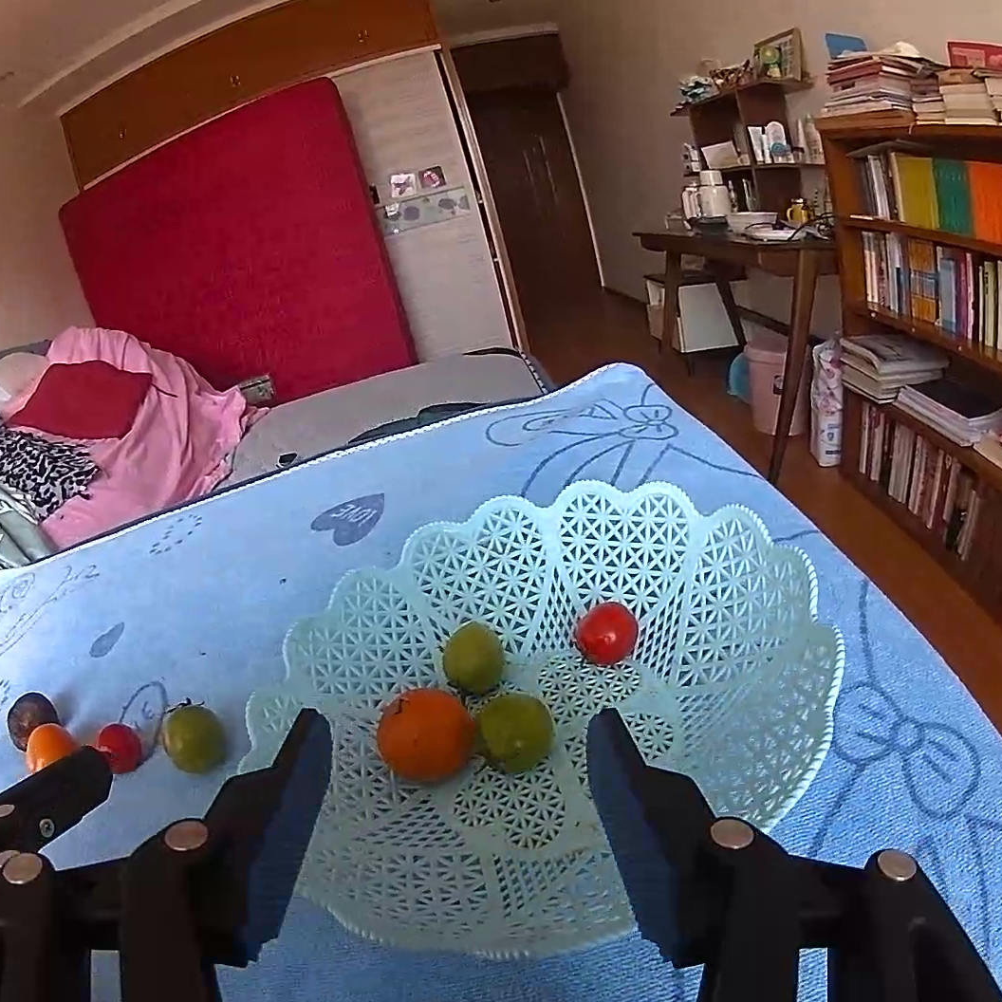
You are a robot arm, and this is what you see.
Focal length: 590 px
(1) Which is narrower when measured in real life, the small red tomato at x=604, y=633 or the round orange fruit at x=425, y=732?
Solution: The small red tomato
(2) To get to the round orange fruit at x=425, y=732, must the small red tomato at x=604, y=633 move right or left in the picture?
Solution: Left
